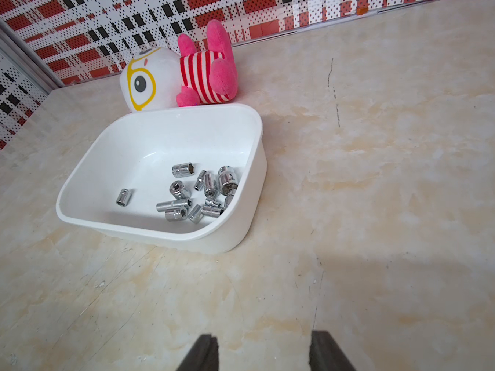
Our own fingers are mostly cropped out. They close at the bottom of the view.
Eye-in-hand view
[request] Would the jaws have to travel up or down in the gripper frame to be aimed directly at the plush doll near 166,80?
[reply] up
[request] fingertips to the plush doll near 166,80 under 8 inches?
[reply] no
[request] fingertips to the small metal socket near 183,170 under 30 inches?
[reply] yes
